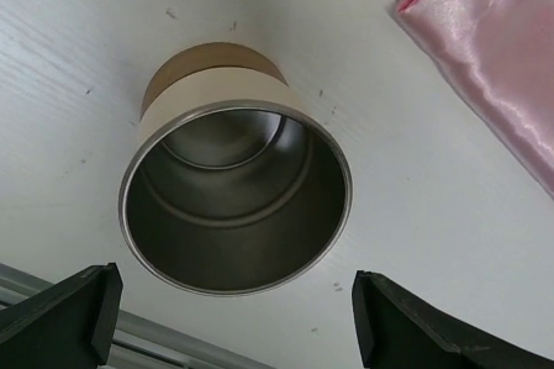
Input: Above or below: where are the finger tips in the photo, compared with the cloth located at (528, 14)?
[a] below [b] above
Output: [a]
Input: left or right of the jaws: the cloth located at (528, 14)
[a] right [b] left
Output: [a]
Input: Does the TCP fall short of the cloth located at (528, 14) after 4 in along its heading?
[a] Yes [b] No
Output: [a]
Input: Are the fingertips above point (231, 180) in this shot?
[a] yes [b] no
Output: [b]
